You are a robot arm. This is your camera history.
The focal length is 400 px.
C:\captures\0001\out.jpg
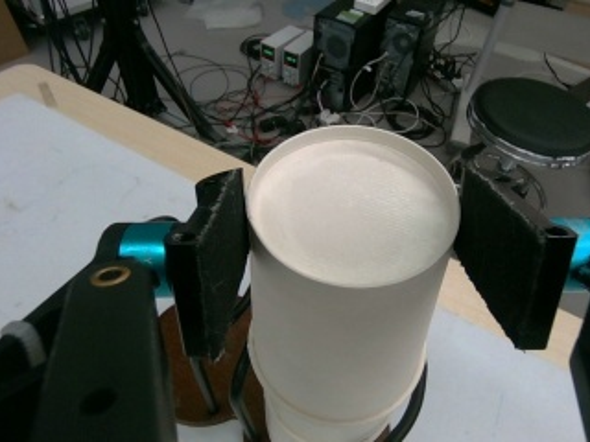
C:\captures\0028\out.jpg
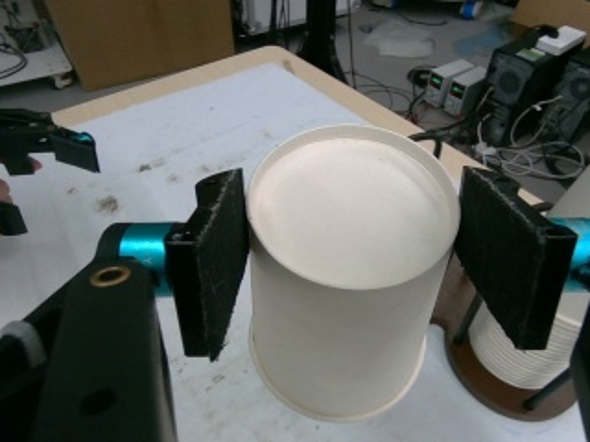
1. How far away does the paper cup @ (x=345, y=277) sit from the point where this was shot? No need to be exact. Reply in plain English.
It's roughly 9 cm from the lens.
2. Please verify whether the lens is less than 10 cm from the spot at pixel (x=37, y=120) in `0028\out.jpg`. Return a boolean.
False
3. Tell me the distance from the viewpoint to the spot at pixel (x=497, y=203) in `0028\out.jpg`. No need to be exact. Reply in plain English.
Around 9 cm.
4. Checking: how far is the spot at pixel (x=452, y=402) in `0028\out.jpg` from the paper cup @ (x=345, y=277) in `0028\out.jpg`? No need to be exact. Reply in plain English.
Roughly 26 cm.
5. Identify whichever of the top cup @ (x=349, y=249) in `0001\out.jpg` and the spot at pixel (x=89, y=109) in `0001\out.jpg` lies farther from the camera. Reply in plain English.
Farther: the spot at pixel (x=89, y=109) in `0001\out.jpg`
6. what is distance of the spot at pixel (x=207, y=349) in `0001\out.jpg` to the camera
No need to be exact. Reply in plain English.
Approximately 8 cm.
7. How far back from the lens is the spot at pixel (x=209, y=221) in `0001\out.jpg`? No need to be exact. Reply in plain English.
Maybe 8 cm.
